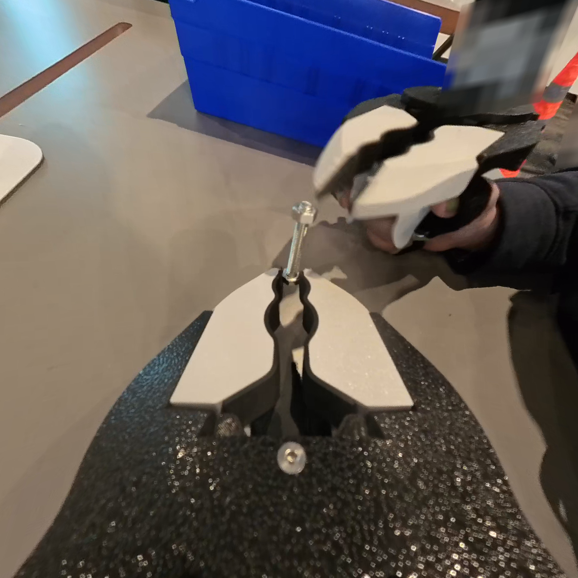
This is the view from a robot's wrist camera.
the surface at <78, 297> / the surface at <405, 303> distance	23.5 cm.
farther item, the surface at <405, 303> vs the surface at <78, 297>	The surface at <405, 303>.
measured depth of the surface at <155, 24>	41.2 cm.
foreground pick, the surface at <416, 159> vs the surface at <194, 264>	The surface at <416, 159>.
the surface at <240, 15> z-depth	21.0 cm.
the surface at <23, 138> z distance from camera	22.0 cm.
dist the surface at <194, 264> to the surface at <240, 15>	22.1 cm.
